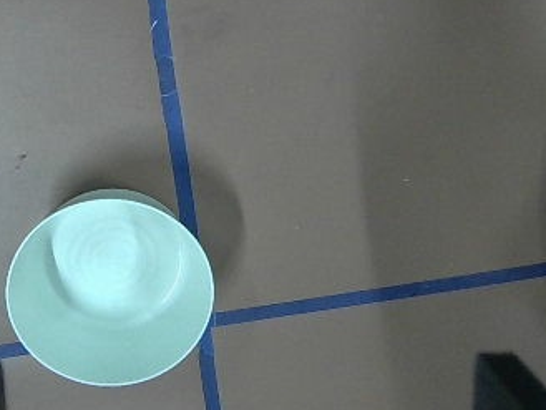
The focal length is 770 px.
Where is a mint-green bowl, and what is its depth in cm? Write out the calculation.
Position in the image: (110, 291)
Endpoints: (40, 362), (178, 223)
Size in the image = √((178 − 40)² + (362 − 223)²) = 196 px
Real size ≈ 11.6 cm
Distance = focal length × real size ÷ size in the image = 770 × 11.6 ÷ 196 = 45.6 cm
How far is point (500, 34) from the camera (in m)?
0.462
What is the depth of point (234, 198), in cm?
48.3
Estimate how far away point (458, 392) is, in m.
0.528
